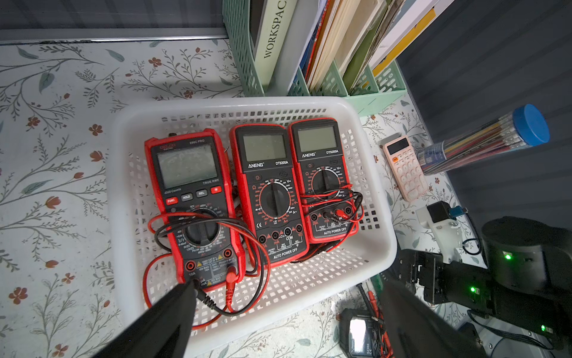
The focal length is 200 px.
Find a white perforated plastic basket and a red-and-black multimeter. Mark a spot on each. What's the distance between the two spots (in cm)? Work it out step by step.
White perforated plastic basket: at (302, 284), depth ~ 27.0 cm
Red-and-black multimeter: at (259, 142), depth ~ 28.2 cm
Gap in the image plane ~ 19.0 cm
Depth gap = 28.2 - 27.0 = 1.2 cm
Straight-line distance = sqrt(gap in the image plane**2 + depth gap**2) = sqrt(19.0**2 + 1.2**2) = 19.0 cm
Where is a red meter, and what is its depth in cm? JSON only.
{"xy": [320, 169], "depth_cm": 32.0}
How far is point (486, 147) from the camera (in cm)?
38.2
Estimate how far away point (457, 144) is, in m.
0.43
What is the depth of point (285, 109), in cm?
30.8
